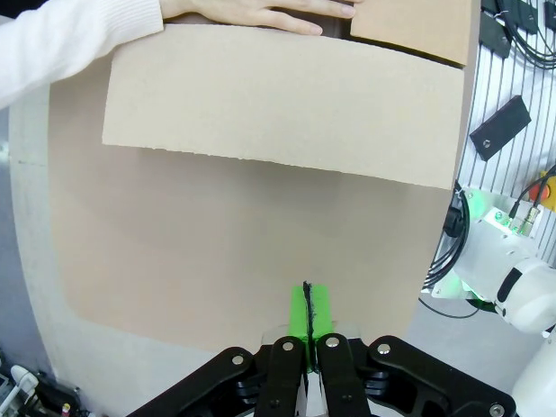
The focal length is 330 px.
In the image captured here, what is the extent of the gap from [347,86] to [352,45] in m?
0.039

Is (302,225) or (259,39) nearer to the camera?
(259,39)

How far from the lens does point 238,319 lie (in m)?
0.484

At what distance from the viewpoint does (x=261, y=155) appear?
282 millimetres

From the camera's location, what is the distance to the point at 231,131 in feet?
0.916

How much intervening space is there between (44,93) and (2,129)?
0.391m

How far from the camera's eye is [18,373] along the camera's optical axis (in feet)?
5.669

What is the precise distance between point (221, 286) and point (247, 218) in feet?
0.381

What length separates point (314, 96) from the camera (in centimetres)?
27.0

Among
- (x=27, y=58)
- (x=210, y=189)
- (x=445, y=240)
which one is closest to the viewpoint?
(x=27, y=58)

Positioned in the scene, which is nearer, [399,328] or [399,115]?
[399,115]

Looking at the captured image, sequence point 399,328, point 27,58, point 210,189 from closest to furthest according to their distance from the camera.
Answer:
point 27,58 → point 210,189 → point 399,328

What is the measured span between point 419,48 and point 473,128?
353 mm

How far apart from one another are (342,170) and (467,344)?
61.15 inches

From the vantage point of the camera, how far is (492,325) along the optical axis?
4.260 feet

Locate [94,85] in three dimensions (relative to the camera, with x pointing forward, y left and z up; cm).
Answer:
(37.7, 25.2, 17.0)

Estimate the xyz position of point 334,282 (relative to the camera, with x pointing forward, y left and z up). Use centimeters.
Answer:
(46.0, -8.1, -10.7)

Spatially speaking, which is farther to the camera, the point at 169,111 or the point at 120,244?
the point at 120,244

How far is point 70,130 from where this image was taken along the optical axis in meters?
0.397

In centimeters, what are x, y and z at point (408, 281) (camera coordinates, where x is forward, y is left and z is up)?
(45.8, -19.8, -11.0)

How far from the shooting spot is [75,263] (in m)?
0.467

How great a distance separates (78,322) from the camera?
158.8 cm

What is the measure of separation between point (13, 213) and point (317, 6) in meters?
1.932
